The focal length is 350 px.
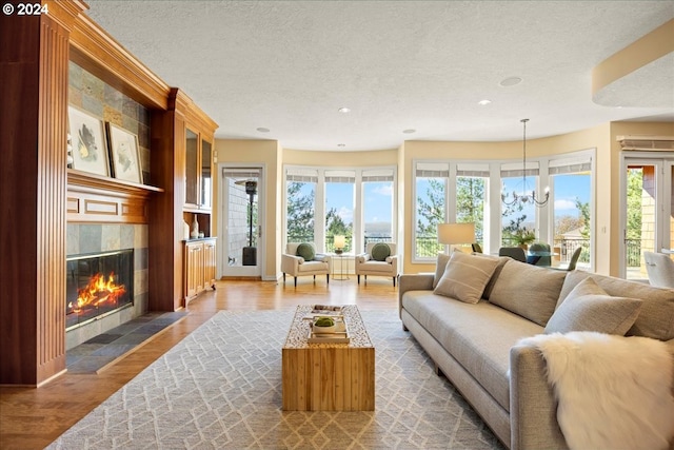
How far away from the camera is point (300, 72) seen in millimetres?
3736

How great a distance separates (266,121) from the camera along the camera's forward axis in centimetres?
563

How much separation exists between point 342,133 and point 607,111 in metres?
3.96

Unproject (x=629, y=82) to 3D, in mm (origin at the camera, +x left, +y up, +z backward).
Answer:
(-2825, 1374, -3387)

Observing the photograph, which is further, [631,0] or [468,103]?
[468,103]

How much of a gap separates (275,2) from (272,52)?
0.75m

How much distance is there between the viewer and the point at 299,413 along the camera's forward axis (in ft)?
6.81

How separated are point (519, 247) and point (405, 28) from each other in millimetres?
3503

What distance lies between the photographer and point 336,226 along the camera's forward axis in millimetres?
7836

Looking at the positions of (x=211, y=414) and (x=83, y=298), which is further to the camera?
(x=83, y=298)

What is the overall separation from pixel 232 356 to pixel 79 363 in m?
1.18

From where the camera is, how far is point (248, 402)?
221cm

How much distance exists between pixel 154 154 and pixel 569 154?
6685mm

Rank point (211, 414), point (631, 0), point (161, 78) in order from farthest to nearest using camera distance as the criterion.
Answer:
1. point (161, 78)
2. point (631, 0)
3. point (211, 414)

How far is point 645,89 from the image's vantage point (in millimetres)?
3590

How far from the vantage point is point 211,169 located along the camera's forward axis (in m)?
5.72

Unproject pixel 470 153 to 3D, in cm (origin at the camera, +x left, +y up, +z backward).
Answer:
(-266, 143, -701)

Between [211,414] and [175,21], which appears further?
[175,21]

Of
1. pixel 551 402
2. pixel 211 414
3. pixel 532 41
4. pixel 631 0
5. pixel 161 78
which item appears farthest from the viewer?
pixel 161 78

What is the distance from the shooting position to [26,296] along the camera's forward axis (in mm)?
2369

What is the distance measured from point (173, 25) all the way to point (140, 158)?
1.82 metres

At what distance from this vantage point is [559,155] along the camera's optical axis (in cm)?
636

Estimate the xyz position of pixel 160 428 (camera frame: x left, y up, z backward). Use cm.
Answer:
(97, -112, -192)
